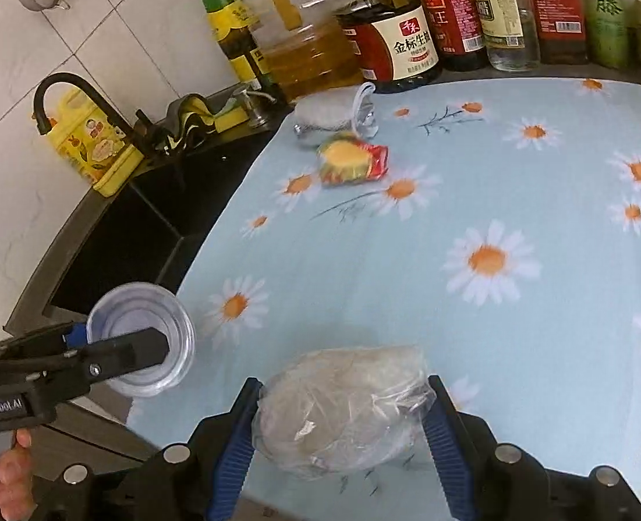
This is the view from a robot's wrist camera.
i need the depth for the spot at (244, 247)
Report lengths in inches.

12.3 in.

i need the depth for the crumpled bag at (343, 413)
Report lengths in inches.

3.5 in.

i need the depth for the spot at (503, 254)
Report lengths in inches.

7.9 in.

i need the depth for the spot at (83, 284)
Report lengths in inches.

22.4 in.

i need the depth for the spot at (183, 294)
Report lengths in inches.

12.1 in.

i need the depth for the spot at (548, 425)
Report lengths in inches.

5.1 in.

